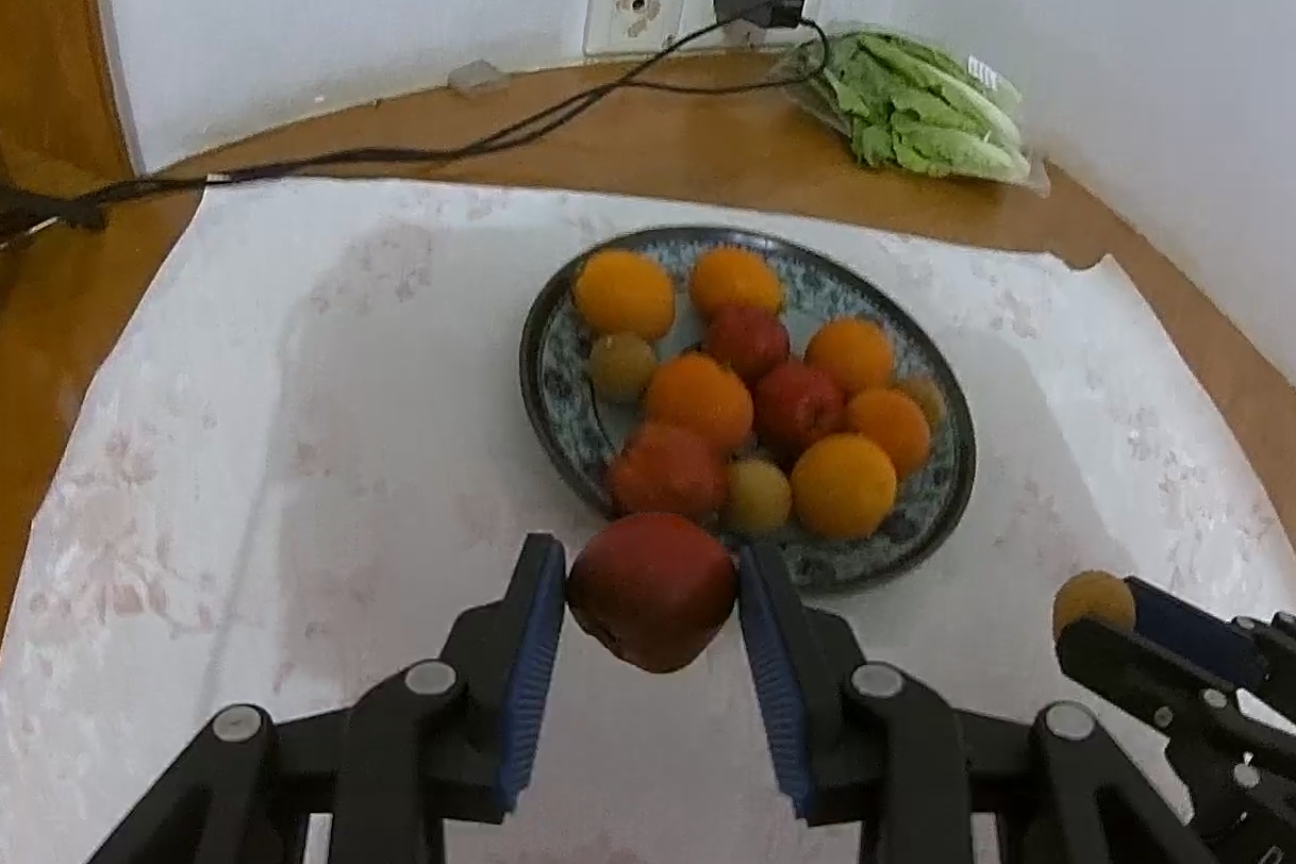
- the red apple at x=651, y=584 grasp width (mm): 28
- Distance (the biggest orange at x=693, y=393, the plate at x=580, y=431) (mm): 40
